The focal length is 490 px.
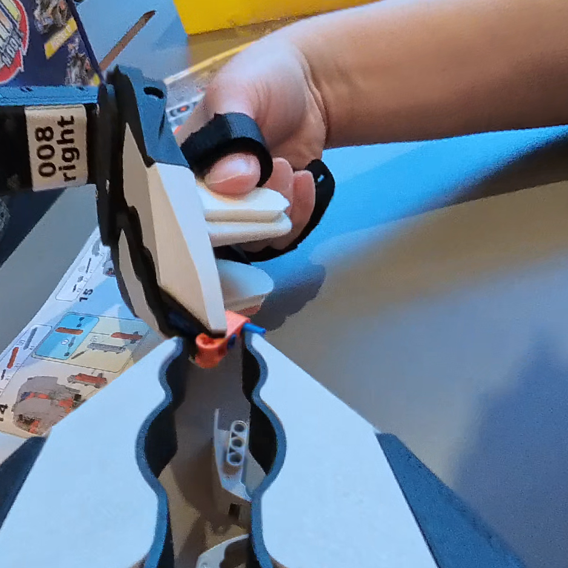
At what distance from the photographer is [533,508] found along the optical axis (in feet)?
0.615

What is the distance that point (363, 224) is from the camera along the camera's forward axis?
1.055ft

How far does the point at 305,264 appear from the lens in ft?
1.004

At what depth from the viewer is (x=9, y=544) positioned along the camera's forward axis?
0.062 meters

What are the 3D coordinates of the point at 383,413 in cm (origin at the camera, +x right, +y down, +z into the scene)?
(4.5, 6.1, 22.7)

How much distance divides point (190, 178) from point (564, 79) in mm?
203

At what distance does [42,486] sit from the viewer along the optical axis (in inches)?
2.89

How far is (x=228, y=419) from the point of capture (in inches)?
9.35

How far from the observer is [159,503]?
7.3 centimetres

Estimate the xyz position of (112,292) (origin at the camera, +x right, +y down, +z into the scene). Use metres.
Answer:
(-0.116, 0.006, 0.320)

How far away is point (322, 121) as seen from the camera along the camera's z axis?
0.273 m

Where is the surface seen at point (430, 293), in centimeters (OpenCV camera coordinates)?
(7.4, 0.8, 27.2)

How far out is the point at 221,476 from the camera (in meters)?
0.191
